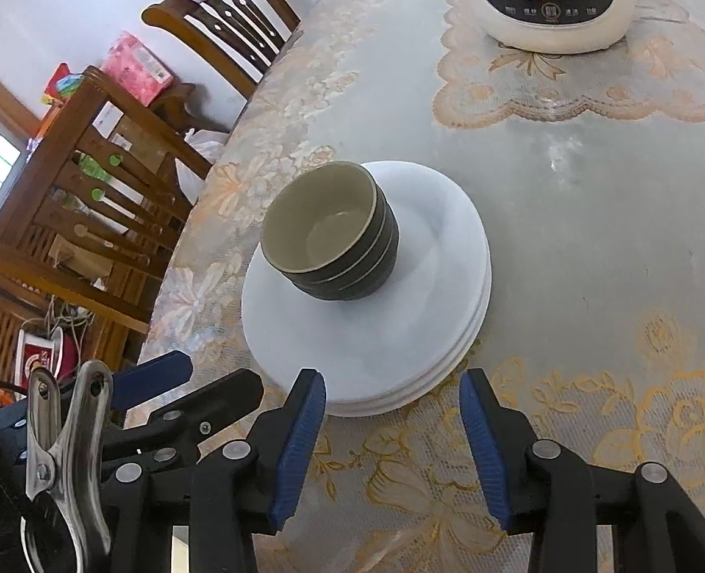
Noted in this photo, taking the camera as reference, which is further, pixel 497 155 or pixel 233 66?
pixel 233 66

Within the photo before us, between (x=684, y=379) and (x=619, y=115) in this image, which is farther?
(x=619, y=115)

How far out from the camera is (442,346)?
0.546 feet

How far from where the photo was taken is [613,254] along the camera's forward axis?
0.167 m

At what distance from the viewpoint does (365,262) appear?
0.548 ft

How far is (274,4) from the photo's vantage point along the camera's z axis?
877mm

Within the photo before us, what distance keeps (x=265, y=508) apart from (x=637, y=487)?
0.262ft

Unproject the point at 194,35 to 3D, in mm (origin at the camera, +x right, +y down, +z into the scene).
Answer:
(-383, -569, 667)

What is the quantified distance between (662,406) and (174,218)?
32.00 inches

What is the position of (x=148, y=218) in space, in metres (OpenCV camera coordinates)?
(-0.392, -0.127, 0.631)

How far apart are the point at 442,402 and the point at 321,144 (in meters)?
0.239

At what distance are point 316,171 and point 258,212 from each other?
149 millimetres

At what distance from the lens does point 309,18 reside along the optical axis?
0.518 m

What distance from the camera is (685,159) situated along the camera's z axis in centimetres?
16.1

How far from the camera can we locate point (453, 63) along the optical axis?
0.295 m

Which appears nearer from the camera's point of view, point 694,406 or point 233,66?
point 694,406

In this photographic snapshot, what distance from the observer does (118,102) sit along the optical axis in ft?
1.797
